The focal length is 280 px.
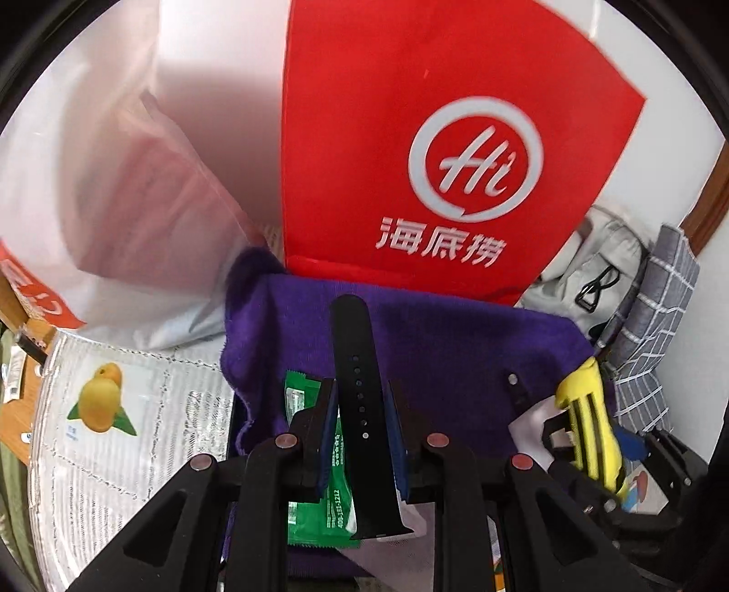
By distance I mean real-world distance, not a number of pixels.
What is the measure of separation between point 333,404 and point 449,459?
0.051m

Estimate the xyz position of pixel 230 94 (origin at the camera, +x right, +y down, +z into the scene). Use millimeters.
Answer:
(-114, -196, 169)

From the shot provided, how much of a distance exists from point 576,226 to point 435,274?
0.129 m

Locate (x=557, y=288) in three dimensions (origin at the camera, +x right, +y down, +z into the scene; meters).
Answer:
(0.216, -0.032, 0.252)

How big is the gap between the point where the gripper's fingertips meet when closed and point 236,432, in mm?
85

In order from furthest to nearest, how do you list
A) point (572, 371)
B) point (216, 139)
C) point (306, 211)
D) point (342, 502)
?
point (572, 371) > point (216, 139) > point (306, 211) > point (342, 502)

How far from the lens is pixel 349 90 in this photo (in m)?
0.103

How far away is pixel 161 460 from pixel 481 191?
0.949 feet

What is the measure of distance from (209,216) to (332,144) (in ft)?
0.294

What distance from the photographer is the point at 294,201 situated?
0.537ft

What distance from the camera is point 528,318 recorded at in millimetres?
247

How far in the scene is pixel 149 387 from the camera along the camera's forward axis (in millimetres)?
175

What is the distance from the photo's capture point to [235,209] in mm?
178

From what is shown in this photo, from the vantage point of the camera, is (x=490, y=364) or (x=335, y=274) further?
(x=490, y=364)

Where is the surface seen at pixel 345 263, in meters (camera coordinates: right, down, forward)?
(-0.011, -0.040, 0.210)

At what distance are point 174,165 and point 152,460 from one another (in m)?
0.202

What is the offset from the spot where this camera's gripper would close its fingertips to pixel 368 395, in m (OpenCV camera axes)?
(0.004, 0.001, -0.007)

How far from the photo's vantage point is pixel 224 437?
0.569 ft

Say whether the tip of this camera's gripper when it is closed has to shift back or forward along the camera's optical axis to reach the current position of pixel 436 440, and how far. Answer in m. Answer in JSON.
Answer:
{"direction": "back", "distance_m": 0.052}

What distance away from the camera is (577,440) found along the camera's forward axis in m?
0.106

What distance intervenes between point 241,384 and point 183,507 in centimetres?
11.6

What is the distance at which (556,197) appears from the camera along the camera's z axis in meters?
0.146

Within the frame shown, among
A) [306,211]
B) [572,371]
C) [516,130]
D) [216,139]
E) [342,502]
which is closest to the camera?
[516,130]

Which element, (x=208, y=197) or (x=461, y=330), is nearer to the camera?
(x=208, y=197)

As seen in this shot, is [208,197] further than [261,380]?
No

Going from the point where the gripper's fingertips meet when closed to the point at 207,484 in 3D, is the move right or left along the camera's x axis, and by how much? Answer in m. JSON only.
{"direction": "left", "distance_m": 0.042}

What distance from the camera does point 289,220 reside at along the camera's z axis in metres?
0.178
